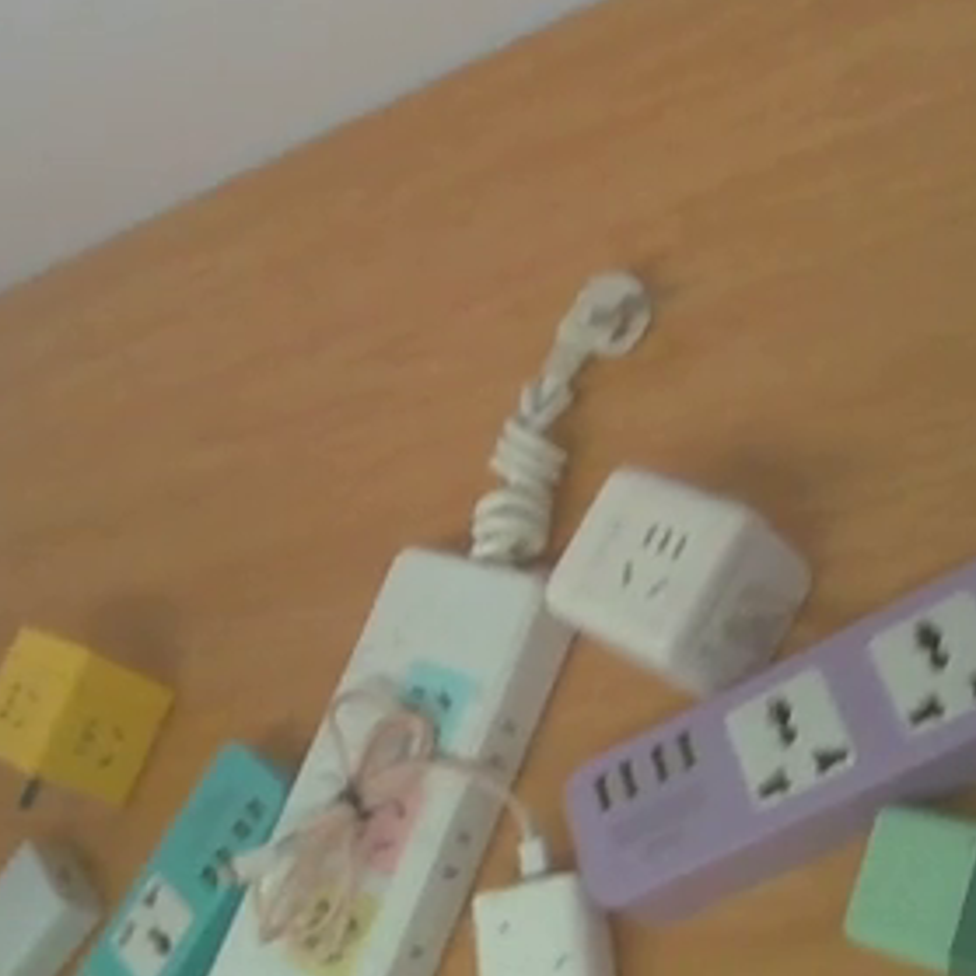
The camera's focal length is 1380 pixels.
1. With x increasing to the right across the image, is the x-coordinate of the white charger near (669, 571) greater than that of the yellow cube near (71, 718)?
Yes.
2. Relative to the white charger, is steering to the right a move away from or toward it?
Toward.
